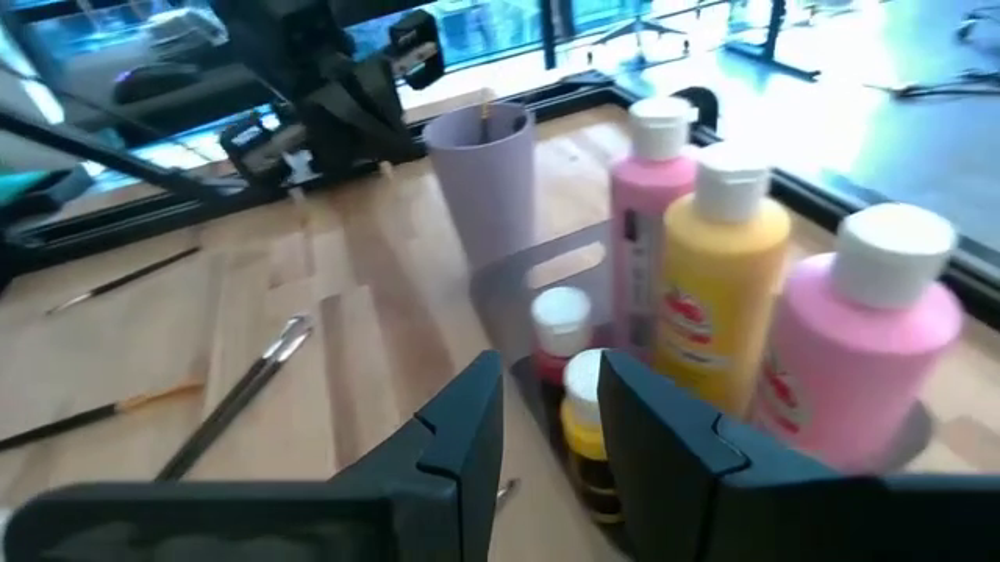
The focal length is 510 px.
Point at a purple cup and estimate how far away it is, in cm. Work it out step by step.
Pixel: (485, 172)
Edges: (444, 197), (533, 167)
Size in pixels = sqrt((533 - 444)^2 + (197 - 167)^2) = 94 px
True size ≈ 6.6 cm
Distance from the camera = focal length * true size / size in pixels = 510 * 6.6 / 94 = 35.8 cm
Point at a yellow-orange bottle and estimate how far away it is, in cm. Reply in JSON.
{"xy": [727, 225], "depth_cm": 19.9}
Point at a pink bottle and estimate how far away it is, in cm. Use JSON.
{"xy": [866, 327], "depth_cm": 15.4}
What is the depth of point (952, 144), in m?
2.012
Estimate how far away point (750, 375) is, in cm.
24.3
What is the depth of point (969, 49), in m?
2.669
